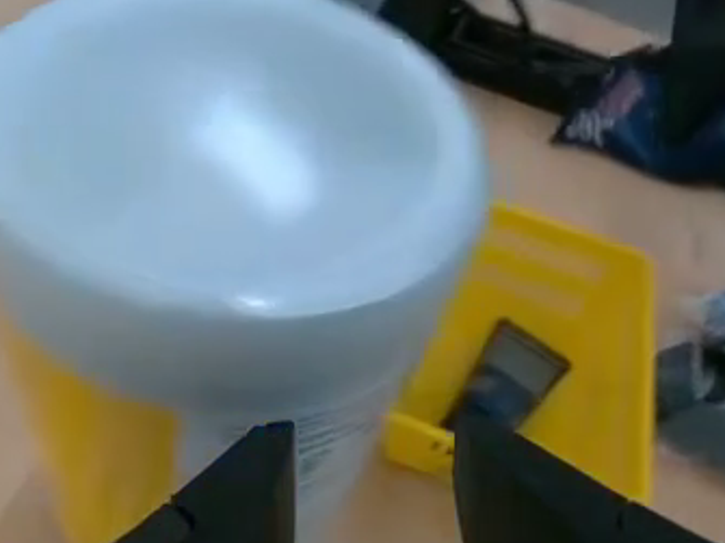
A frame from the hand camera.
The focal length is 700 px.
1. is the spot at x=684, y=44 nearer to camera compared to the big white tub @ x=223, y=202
No
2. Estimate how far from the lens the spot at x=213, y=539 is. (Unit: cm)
Looks like 6 centimetres.
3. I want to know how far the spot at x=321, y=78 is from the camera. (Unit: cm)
The camera is 15 centimetres from the spot at x=321, y=78.
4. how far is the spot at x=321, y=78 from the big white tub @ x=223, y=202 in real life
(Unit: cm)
I get 4 centimetres.
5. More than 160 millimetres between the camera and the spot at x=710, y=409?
Yes
